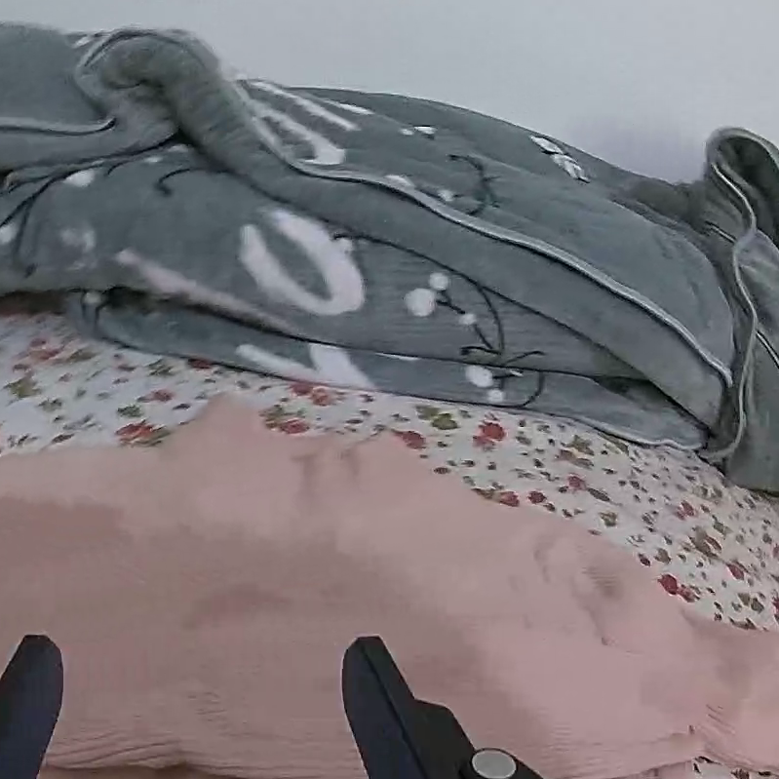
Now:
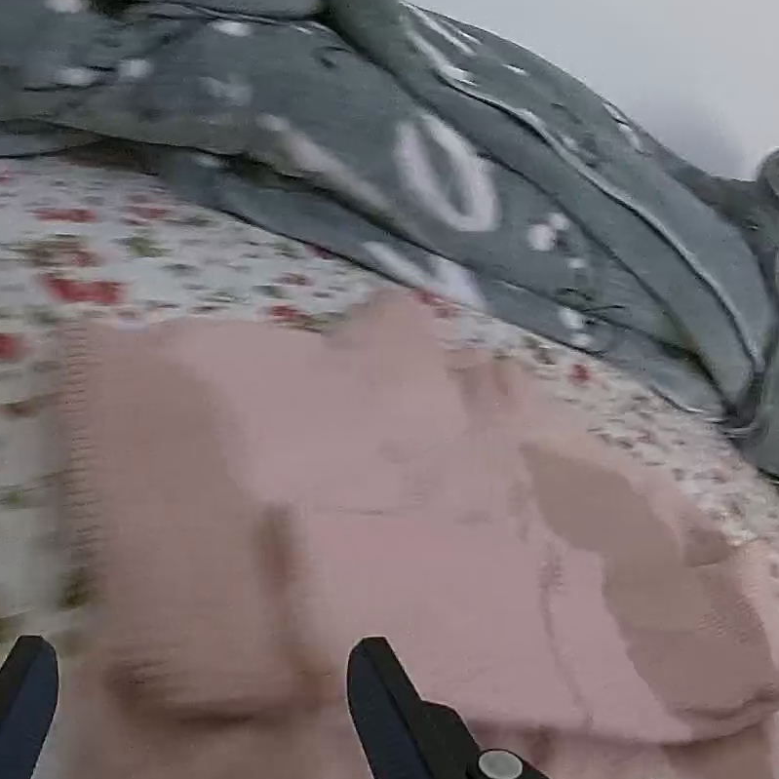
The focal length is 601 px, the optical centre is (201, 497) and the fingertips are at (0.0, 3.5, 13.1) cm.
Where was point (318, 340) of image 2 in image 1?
[153, 453]
